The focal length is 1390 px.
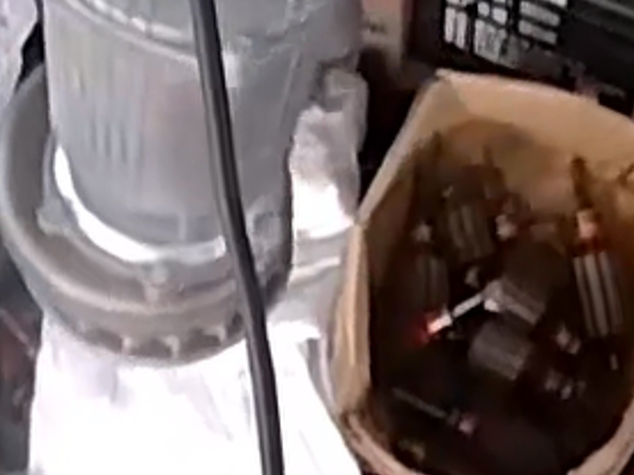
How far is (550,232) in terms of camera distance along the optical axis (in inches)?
53.77

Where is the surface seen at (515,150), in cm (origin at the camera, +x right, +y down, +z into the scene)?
(20.4, -9.0, 141.6)

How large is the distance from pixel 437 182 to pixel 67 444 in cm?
45.5

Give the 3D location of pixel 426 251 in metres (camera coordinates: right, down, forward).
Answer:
(0.109, 0.013, 1.382)

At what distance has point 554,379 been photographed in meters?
1.283

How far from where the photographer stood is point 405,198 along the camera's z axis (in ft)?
4.724

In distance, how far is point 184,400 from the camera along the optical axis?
1.335m

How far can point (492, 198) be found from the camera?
1.414 meters

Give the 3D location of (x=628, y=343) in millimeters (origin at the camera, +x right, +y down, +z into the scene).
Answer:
(300, 101, 1337)

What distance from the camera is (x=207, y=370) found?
132.8 centimetres

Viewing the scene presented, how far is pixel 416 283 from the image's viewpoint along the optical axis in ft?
4.462

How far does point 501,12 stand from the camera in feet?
4.566

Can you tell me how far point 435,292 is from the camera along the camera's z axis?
4.391 feet
